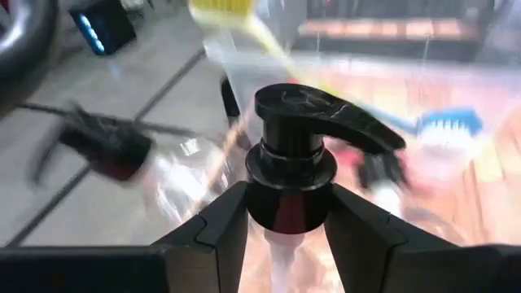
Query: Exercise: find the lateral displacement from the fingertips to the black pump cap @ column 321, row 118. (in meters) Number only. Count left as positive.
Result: -0.007
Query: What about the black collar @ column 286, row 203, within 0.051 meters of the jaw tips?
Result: yes
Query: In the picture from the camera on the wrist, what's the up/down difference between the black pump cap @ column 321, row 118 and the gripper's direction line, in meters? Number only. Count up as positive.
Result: +0.038
